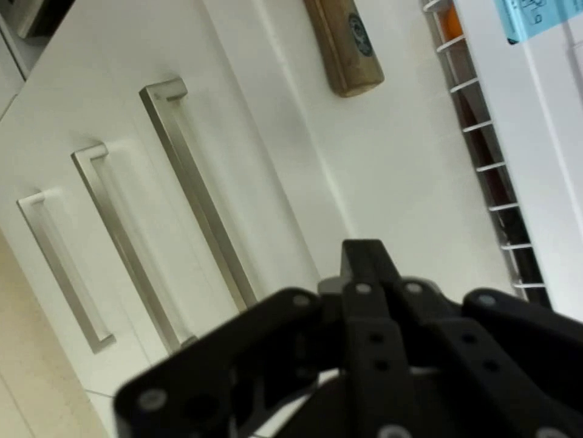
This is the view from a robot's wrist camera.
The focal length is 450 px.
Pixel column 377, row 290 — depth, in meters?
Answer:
0.127
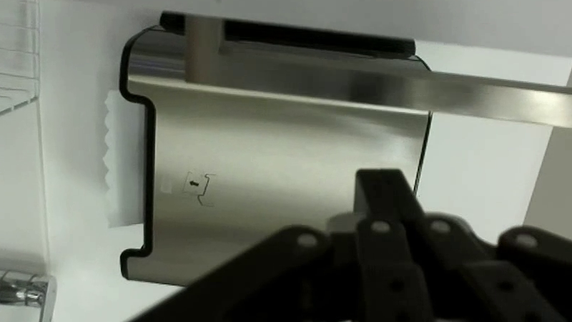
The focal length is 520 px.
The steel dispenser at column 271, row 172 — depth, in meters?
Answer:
0.668
